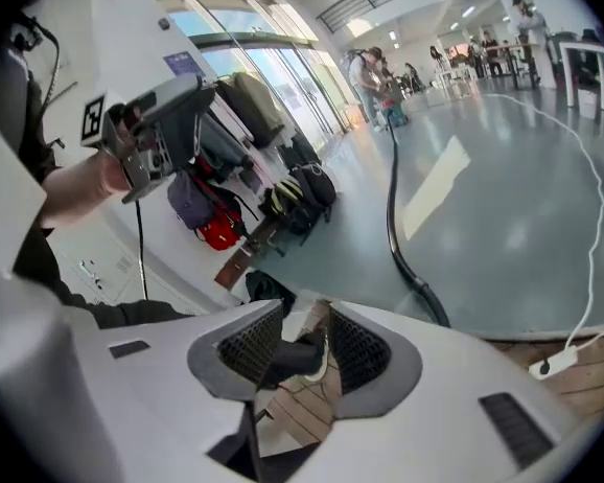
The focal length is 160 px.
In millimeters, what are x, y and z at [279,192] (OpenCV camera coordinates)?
(-178, -380, 1193)

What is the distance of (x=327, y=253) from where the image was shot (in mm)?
1009

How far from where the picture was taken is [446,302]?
43.9 cm

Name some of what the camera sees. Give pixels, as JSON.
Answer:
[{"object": "shoe", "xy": [316, 360]}]

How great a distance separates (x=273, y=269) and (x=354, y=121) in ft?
13.353

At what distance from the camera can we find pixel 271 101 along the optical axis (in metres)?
1.066

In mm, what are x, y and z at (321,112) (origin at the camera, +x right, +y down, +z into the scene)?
(392, -2698, 2675)

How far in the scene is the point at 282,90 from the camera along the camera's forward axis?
2046 mm

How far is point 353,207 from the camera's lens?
3.843ft

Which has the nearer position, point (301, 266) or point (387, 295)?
point (387, 295)

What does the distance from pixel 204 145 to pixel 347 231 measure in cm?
115.5

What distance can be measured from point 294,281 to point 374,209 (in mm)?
732

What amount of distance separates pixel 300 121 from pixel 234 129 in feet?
6.664

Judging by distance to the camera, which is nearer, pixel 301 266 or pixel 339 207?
pixel 301 266

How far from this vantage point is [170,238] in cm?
111.0

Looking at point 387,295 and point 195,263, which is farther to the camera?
point 195,263

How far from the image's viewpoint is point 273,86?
191.0cm

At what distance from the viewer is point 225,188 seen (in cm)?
133.7
